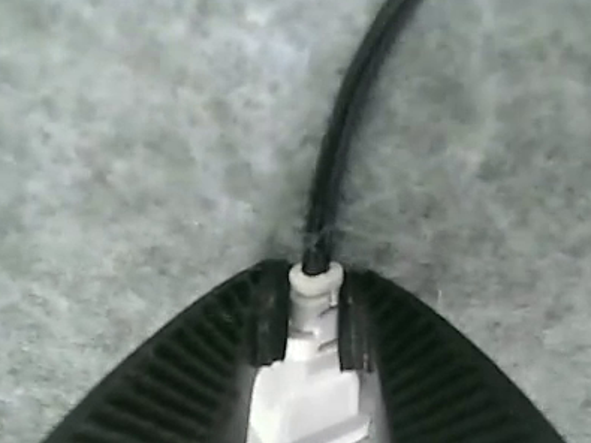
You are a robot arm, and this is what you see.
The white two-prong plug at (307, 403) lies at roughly 13 cm from the camera.
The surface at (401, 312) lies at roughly 11 cm from the camera.
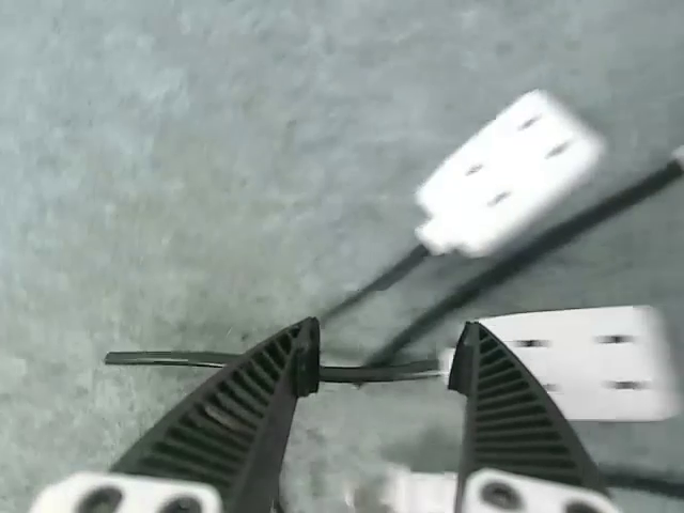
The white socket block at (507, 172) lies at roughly 15 cm from the camera.
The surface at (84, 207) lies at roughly 22 cm from the camera.
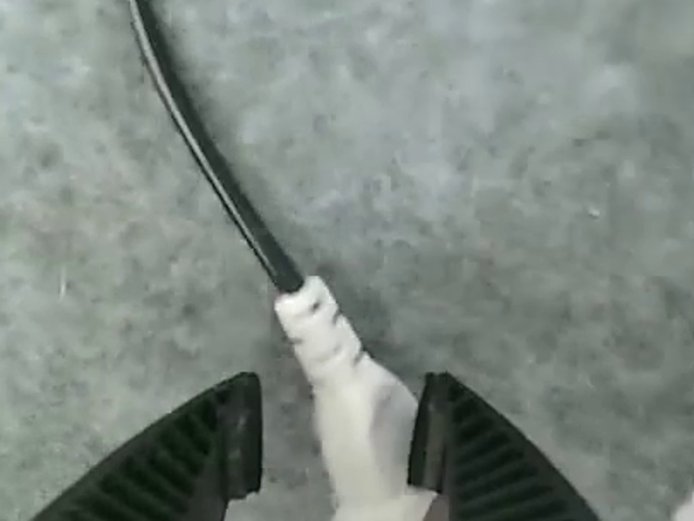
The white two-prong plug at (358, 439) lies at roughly 12 cm from the camera.
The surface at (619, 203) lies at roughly 13 cm from the camera.
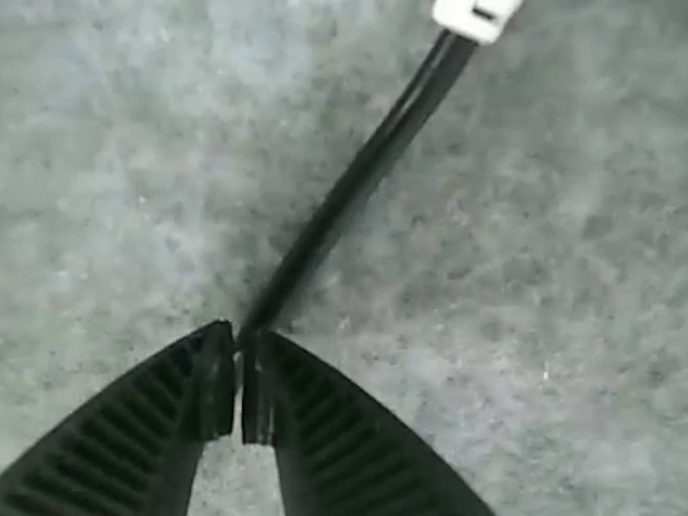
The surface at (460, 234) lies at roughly 12 cm from the camera.
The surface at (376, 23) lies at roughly 10 cm from the camera.
